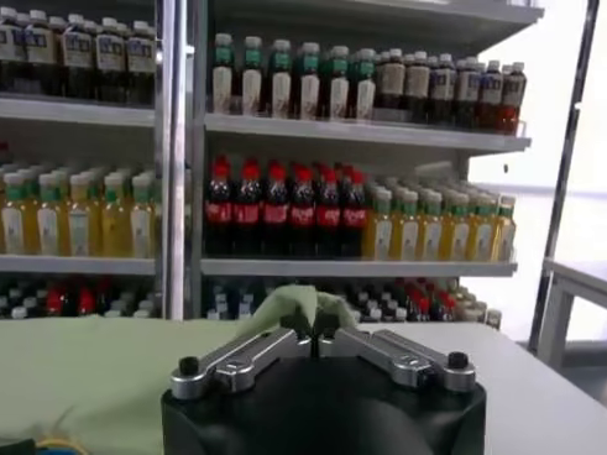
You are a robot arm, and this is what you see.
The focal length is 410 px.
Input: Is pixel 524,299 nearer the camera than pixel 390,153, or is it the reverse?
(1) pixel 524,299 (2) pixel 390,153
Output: (2)
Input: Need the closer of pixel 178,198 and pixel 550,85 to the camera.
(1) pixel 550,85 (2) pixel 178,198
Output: (2)
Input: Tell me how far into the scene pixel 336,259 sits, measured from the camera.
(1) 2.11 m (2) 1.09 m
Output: (2)
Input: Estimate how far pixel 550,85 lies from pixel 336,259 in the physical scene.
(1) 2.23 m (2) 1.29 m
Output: (2)
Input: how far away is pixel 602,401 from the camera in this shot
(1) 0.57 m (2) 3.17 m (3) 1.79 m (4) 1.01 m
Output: (3)
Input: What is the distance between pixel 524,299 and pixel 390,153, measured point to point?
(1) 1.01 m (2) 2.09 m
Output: (1)
